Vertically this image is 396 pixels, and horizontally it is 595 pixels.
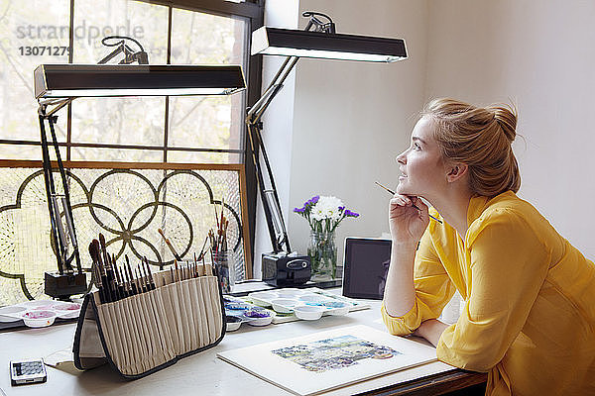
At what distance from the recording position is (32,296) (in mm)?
1790

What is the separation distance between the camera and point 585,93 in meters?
2.02

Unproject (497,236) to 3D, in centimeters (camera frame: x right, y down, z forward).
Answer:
(40, 8, 131)

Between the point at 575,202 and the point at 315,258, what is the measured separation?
0.83 metres

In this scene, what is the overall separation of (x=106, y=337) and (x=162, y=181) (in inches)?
36.7

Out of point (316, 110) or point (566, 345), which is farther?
point (316, 110)

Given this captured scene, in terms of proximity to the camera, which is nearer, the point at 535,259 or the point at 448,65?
the point at 535,259

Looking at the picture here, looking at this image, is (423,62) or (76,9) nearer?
(76,9)

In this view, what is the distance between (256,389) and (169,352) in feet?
0.69

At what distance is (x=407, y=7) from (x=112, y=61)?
3.59 ft

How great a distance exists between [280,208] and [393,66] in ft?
2.50

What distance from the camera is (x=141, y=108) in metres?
2.08

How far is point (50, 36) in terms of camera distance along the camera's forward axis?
6.20 feet

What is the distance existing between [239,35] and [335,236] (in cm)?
76

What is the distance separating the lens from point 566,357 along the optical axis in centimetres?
139

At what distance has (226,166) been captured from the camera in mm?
2168

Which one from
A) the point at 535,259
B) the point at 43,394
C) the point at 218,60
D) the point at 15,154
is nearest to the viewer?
the point at 43,394

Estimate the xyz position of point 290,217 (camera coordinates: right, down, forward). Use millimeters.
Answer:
(-25, 65, 2225)

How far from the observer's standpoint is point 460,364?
4.34 feet

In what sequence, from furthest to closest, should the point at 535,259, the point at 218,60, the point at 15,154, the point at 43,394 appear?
the point at 218,60 > the point at 15,154 > the point at 535,259 > the point at 43,394

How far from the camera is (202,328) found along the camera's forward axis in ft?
4.48

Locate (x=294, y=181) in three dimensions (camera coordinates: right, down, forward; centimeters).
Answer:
(-1, -6, 223)

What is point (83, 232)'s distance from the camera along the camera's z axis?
189cm
